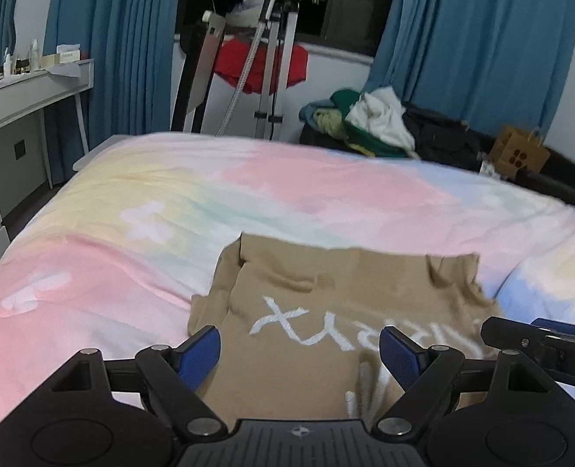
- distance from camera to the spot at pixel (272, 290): 23.8 cm
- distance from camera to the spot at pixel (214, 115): 153.7 cm
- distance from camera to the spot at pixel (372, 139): 121.9 cm
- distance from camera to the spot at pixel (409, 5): 127.6 cm
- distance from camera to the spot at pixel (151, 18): 135.2 cm
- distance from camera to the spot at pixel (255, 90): 126.6 cm
